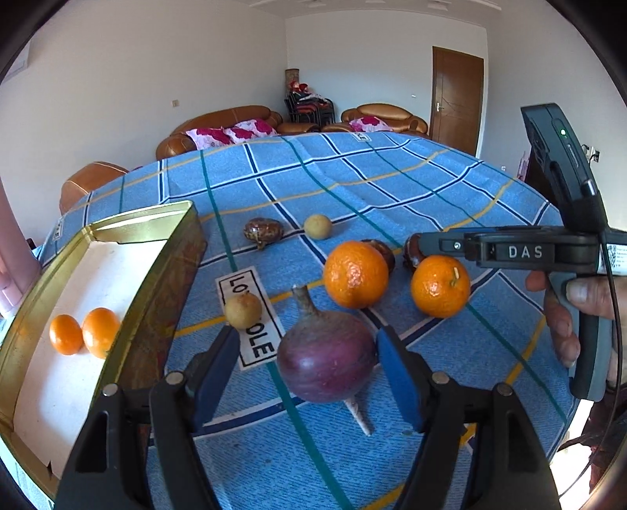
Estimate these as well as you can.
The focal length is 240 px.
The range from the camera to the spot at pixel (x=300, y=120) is 338.3 cm.
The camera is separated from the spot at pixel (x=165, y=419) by 5.0 cm.
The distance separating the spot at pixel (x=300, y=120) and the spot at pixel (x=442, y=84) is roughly 250.2 cm.
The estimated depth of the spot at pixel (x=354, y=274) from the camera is 15.1 cm.
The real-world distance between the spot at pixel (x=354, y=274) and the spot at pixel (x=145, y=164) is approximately 275.0 cm.
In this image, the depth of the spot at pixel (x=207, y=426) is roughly 10.7 cm.
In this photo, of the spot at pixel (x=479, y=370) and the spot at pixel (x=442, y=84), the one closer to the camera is the spot at pixel (x=479, y=370).
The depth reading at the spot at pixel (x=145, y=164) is 196.3 cm.
